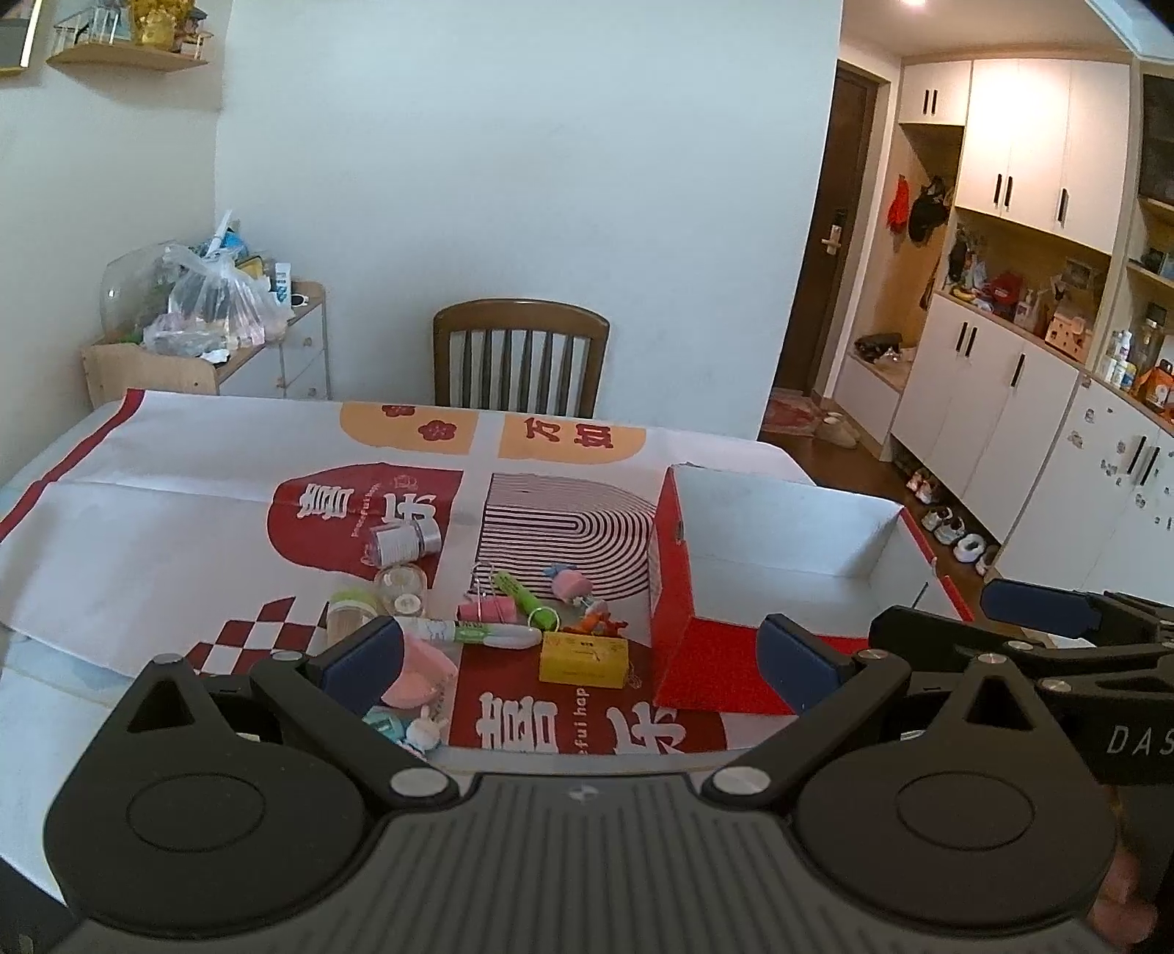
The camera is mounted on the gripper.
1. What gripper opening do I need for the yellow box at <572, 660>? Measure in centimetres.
Approximately 4.2 centimetres.
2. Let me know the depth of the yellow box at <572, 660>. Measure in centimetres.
42.3 centimetres or so.
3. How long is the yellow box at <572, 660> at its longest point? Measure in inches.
close to 2.7 inches
